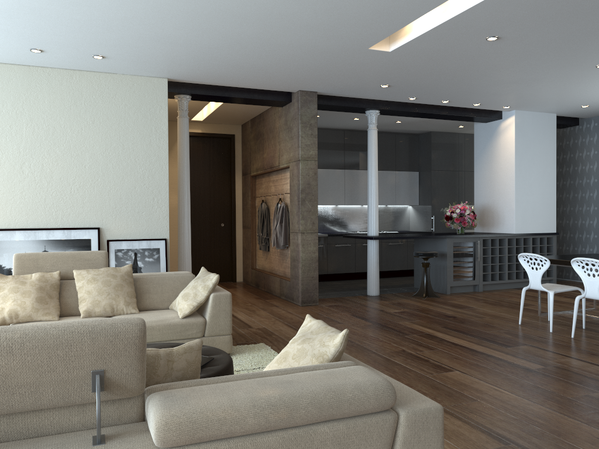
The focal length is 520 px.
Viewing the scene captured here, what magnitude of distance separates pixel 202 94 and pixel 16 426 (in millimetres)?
5897

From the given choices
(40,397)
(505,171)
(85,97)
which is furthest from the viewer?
(505,171)

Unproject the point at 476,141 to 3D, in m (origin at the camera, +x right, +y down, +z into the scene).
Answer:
(3.24, -1.51, 9.49)

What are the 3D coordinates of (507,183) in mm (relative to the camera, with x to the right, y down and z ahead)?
(3528, -700, 8801)

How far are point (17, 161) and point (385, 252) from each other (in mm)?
6745

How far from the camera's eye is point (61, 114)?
238 inches

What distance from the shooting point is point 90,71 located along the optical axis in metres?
6.16

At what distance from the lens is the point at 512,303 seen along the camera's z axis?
731 centimetres

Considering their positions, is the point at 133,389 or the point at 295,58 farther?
the point at 295,58

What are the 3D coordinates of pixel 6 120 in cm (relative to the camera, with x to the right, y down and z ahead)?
(-329, -117, 584)

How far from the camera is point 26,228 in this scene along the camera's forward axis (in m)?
5.93

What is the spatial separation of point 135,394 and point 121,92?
5.37 metres

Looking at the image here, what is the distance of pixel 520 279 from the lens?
28.9ft

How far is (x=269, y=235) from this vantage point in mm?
8734

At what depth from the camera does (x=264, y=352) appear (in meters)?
4.73

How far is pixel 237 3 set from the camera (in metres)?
4.22

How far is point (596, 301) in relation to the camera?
6778mm

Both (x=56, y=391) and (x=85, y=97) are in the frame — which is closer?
(x=56, y=391)

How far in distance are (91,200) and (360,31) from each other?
3.65m

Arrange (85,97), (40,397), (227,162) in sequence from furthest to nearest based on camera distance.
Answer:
(227,162), (85,97), (40,397)

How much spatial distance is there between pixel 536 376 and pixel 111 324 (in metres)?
3.55

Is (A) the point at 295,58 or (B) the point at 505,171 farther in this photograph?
(B) the point at 505,171

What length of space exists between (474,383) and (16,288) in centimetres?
377
